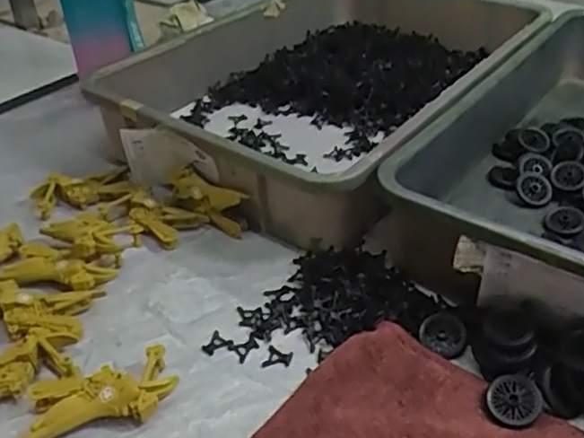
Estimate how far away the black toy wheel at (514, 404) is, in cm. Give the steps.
Edges: (485, 400), (543, 400)
Physical span ≈ 4.0 cm
Apparent span = 543 - 485 = 58 px
Focal length ≈ 640 px
Depth = focal length · physical span / apparent span = 640 · 4.0 / 58 = 44.1 cm
